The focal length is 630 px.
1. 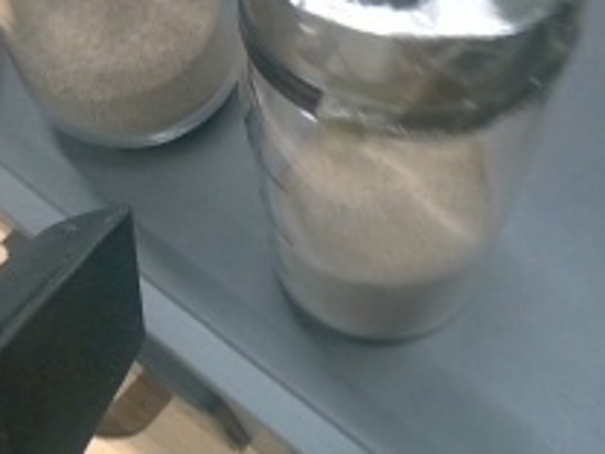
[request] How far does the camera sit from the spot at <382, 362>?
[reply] Roughly 6.4 inches
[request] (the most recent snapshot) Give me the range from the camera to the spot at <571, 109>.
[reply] Roughly 8.0 inches
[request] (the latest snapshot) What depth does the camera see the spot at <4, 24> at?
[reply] Roughly 6.6 inches
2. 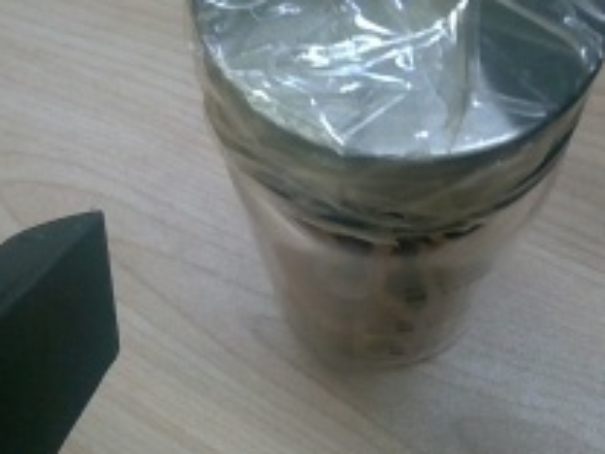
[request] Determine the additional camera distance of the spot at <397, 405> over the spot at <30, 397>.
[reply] Roughly 2.7 inches
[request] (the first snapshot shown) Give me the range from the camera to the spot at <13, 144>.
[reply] Roughly 8.0 inches
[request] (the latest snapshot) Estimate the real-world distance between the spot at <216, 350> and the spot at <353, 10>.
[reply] Roughly 4.0 inches
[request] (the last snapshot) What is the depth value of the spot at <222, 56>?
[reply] Roughly 2.7 inches
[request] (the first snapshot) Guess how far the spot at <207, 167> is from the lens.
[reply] Roughly 7.7 inches
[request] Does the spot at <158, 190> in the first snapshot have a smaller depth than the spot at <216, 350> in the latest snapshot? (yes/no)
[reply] No
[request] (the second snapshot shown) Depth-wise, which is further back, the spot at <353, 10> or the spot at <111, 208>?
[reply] The spot at <111, 208>
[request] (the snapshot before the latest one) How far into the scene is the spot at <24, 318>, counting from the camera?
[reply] Roughly 2.7 inches
